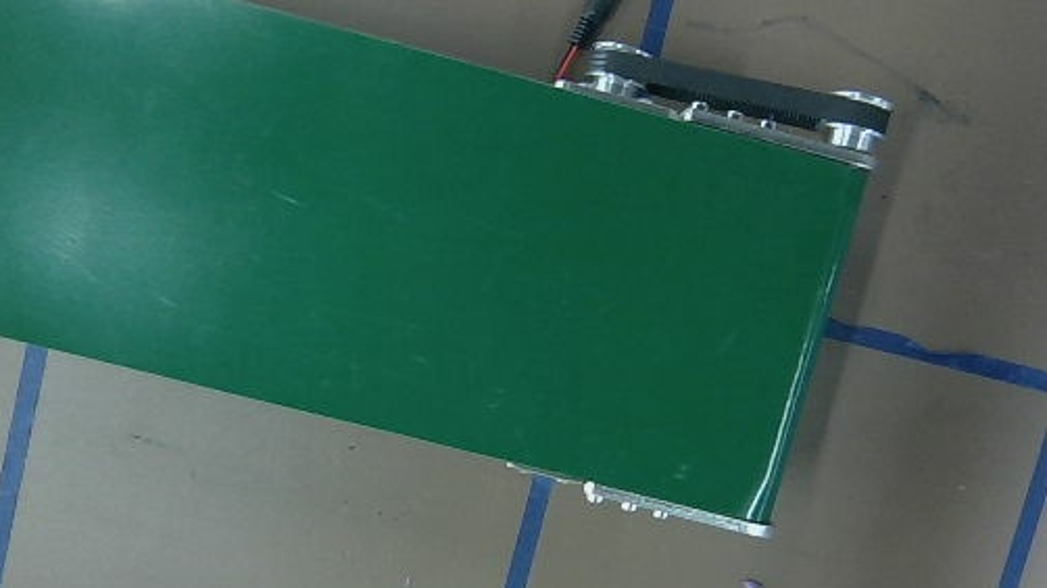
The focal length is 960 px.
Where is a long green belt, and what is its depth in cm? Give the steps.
Position in the image: (142, 174)
Opposite edges: (263, 399), (358, 36)
Span in the image = √((358 - 263)² + (399 - 36)²) = 375 px
Physical span ≈ 14.5 cm
Distance from the camera = focal length · physical span / span in the image = 960 · 14.5 / 375 = 37.1 cm
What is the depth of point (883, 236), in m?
0.455
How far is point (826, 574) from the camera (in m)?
0.472
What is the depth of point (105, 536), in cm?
45.7
